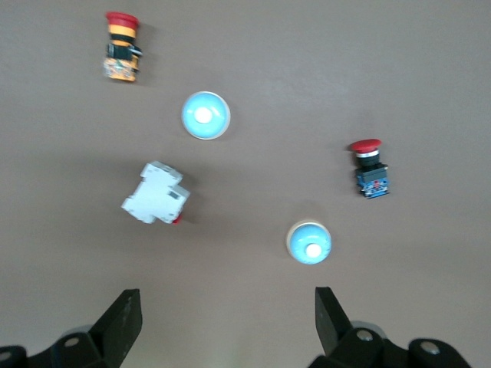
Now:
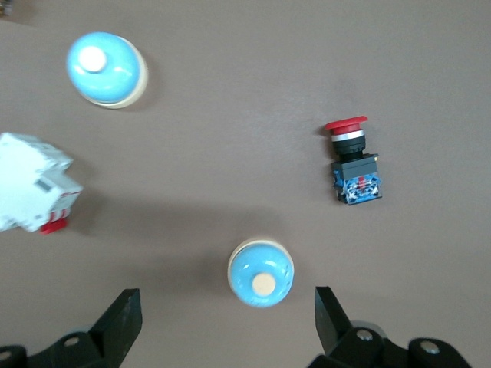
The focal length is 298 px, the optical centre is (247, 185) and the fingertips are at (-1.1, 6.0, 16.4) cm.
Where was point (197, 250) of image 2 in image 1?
[266, 229]
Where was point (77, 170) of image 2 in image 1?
[186, 181]
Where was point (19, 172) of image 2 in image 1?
[158, 187]
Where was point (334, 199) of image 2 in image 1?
[357, 193]
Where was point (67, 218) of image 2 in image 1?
[181, 212]
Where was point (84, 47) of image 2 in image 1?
[197, 107]
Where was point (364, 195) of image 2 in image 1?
[378, 192]
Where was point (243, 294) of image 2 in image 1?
[299, 256]
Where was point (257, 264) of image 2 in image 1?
[308, 238]
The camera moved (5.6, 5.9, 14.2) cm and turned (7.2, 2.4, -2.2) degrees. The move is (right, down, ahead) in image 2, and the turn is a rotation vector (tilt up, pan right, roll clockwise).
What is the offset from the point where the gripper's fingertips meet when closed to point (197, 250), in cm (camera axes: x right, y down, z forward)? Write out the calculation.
Match in image 1: (266, 229)
Lens distortion: small
Corrected for the turn = (266, 229) rotated by (-7.2, -2.4, 2.2) degrees = (251, 269)
Shift in x = 251 - 197 = 54 px
Pixels from centre = 251 - 247 = 4 px
Depth = (focal length * move right - pixels from centre * move ahead) / shift = (298 * 5.6 - 4 * 14.2) / 54 = (1668.8 - 56.8) / 54 = 1612 / 54 = 29.9 cm
Right of the camera = (x - centre x) * depth / focal length = (197 - 247) * 29.9 / 298 = -5.0 cm
Down from the camera = (y - centre y) * depth / focal length = (250 - 185) * 29.9 / 298 = 6.5 cm
From the fingertips = (right, down, depth) - fingertips = (-5.0, 6.5, 29.9) - (-1.1, 6.0, 16.4) = (-3.9, 0.5, 13.5) cm
Between the fingers? no
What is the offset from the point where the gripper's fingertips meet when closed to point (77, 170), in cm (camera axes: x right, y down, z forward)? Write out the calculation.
Match in image 1: (186, 181)
Lens distortion: small
Corrected for the turn = (186, 181) rotated by (-7.2, -2.4, 2.2) degrees = (172, 216)
Shift in x = 172 - 77 = 95 px
Pixels from centre = 172 - 247 = -75 px
Depth = (focal length * move right - pixels from centre * move ahead) / shift = (298 * 5.6 - (-75) * 14.2) / 95 = (1668.8 - (-1065)) / 95 = 2733.8 / 95 = 28.8 cm
Right of the camera = (x - centre x) * depth / focal length = (77 - 247) * 28.8 / 298 = -16.4 cm
Down from the camera = (y - centre y) * depth / focal length = (170 - 185) * 28.8 / 298 = -1.4 cm
From the fingertips = (right, down, depth) - fingertips = (-16.4, -1.4, 28.8) - (-1.1, 6.0, 16.4) = (-15.3, -7.4, 12.4) cm
Between the fingers? no
